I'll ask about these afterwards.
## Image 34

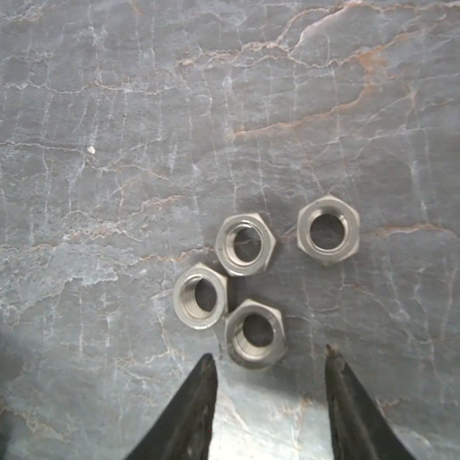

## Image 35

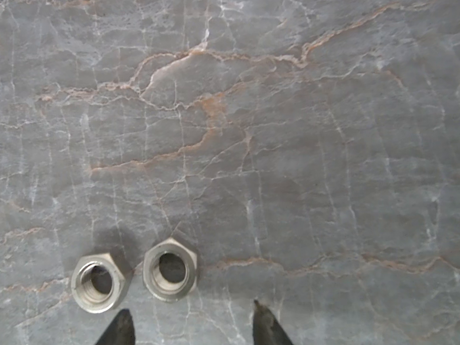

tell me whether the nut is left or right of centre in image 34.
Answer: Right.
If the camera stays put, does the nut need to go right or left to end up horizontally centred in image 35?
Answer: Right.
